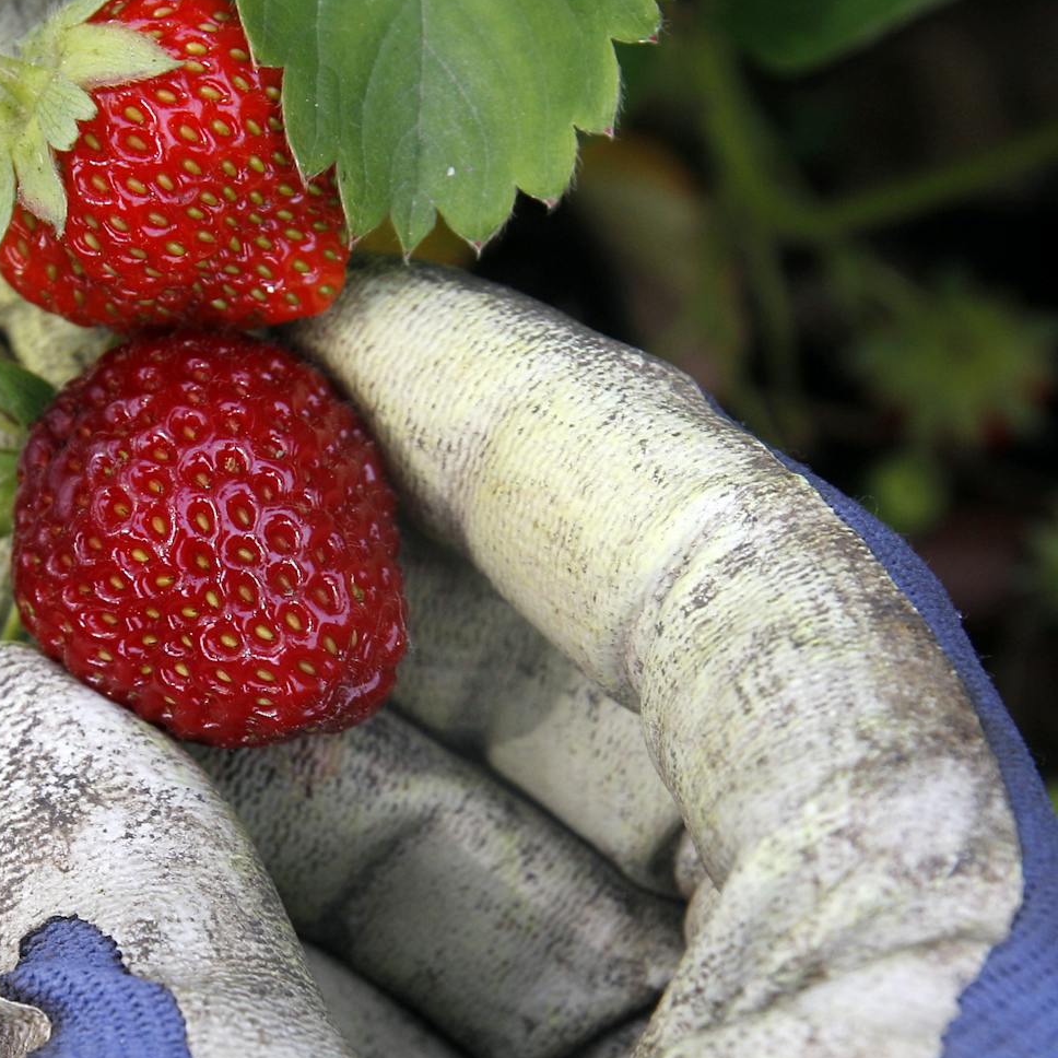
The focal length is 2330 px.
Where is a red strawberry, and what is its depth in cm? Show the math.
Position in the image: (210, 542)
Endpoints: (92, 371), (344, 726)
Apparent span = sqrt((344 - 92)^2 + (726 - 371)^2) = 435 px
Physical span: about 3.5 cm
Distance = focal length * physical span / apparent span = 2330 * 3.5 / 435 = 18.7 cm
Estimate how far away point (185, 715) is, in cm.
18.9
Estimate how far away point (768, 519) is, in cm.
17.6
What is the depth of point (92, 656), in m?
0.188
